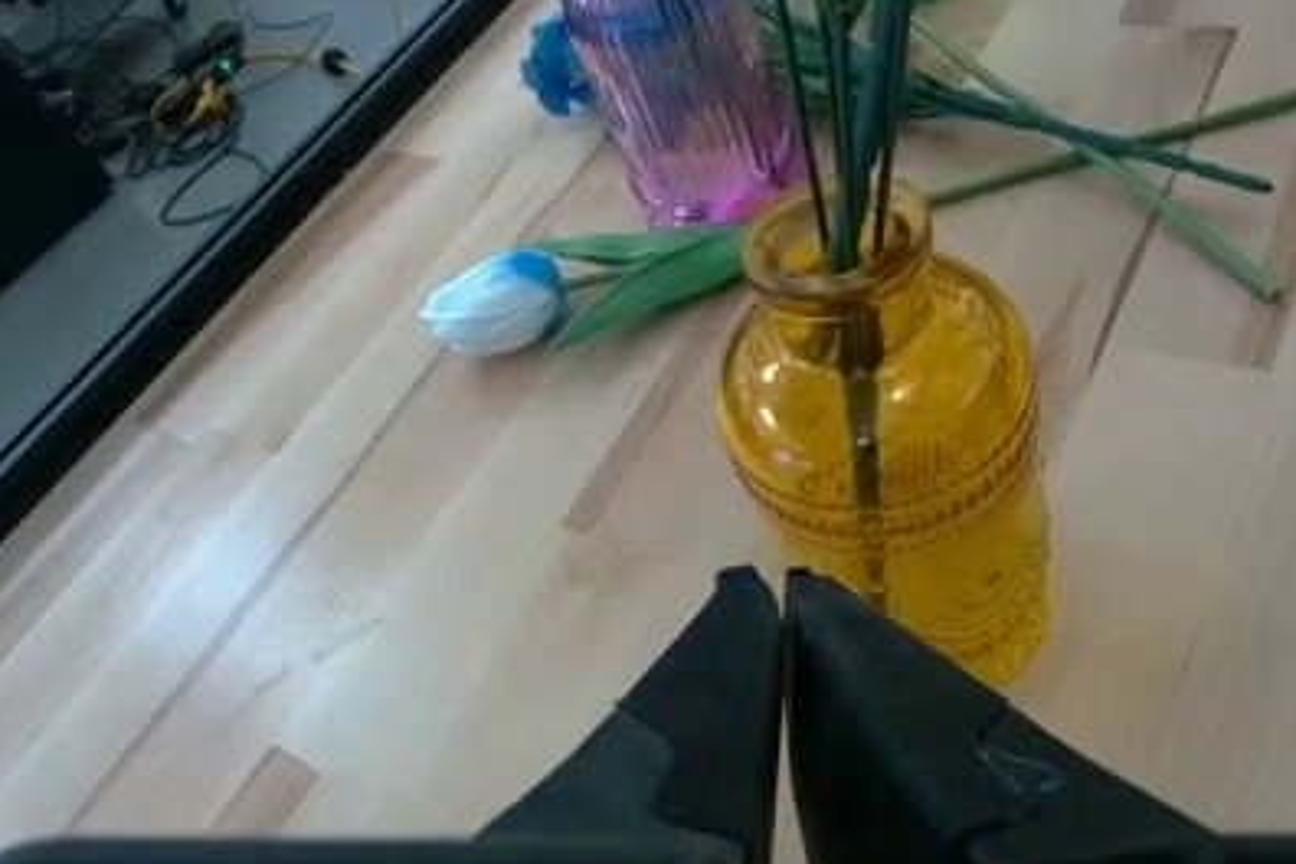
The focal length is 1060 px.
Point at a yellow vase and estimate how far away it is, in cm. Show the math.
Pixel: (882, 351)
Edge pixels: (731, 451), (1035, 427)
Apparent span = sqrt((1035 - 731)^2 + (451 - 427)^2) = 305 px
Real span: about 5.9 cm
Depth = focal length * real span / apparent span = 1060 * 5.9 / 305 = 20.5 cm
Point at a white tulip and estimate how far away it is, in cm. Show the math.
Pixel: (489, 312)
Edge pixels: (437, 338), (557, 278)
Apparent span = sqrt((557 - 437)^2 + (338 - 278)^2) = 134 px
Real span: about 4.7 cm
Depth = focal length * real span / apparent span = 1060 * 4.7 / 134 = 37.2 cm
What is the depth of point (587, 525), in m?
0.327
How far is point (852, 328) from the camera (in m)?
0.190
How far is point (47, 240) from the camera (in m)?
2.513
